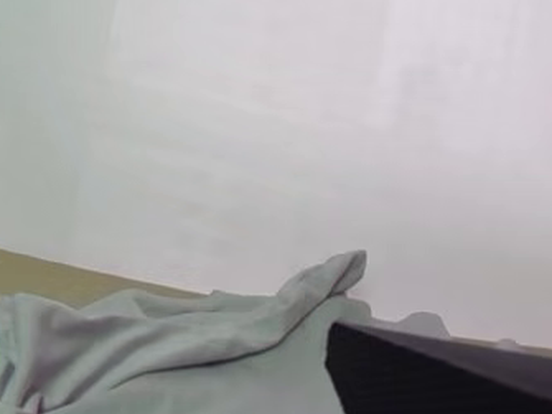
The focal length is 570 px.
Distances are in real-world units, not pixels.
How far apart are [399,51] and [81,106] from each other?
33.9 cm

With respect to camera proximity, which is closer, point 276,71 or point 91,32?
point 91,32

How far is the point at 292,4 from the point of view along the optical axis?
55.6 centimetres

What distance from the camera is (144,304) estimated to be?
1.539 ft

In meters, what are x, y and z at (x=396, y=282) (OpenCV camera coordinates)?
(0.140, 0.087, 0.645)

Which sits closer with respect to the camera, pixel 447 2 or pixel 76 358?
pixel 76 358

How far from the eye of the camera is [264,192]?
58.7cm

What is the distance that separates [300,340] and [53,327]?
8.57 inches

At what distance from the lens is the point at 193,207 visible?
57.2cm

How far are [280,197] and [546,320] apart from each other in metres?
0.431

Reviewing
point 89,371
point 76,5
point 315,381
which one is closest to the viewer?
point 89,371

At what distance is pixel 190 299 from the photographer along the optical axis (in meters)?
0.526

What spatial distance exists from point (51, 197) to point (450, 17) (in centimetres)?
47.5

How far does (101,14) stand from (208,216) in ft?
0.754

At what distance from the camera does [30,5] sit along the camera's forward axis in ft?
1.614

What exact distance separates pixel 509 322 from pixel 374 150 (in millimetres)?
309

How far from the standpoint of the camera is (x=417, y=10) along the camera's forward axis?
0.591m

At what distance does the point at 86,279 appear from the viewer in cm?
52.1

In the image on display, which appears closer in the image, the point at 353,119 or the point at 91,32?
the point at 91,32

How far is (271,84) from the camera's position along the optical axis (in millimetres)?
568

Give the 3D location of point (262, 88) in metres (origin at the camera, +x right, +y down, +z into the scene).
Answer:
(-0.012, -0.119, 0.566)

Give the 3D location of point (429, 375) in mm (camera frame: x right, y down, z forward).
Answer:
(23, 24, 78)

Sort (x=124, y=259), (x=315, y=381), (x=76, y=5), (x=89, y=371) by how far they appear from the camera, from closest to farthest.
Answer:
(x=89, y=371)
(x=315, y=381)
(x=76, y=5)
(x=124, y=259)
